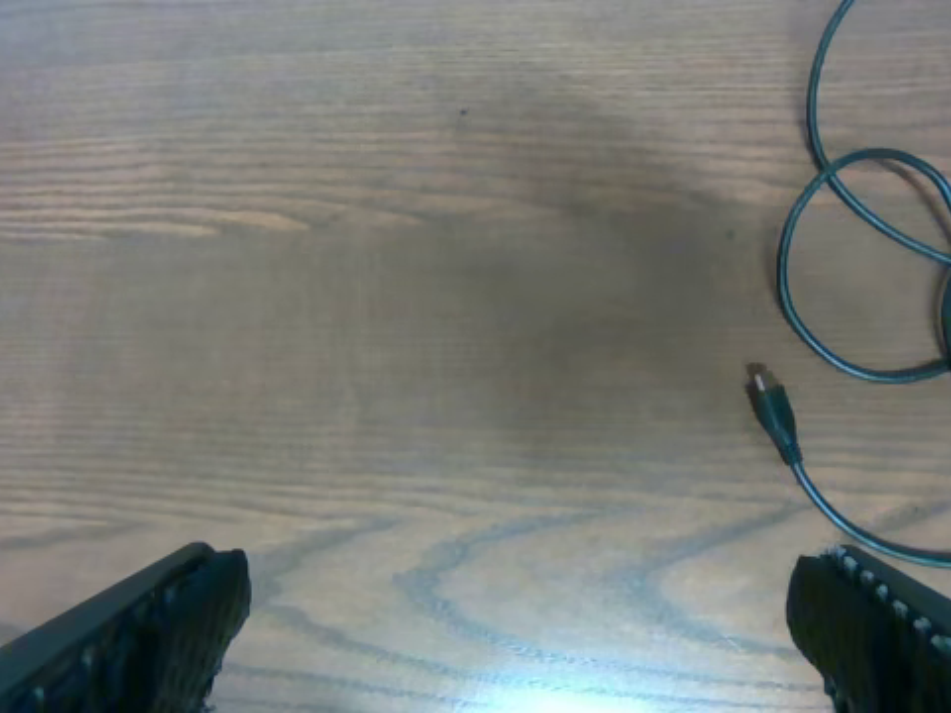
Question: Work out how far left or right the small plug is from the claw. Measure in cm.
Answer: Right: 13.5 cm

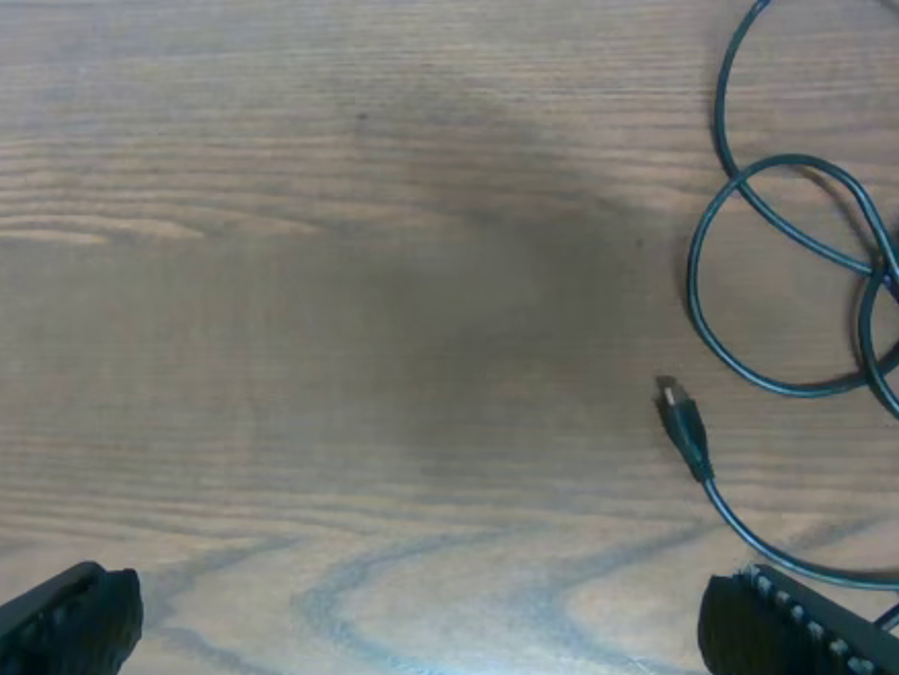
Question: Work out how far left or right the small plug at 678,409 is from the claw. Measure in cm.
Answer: Right: 13.4 cm

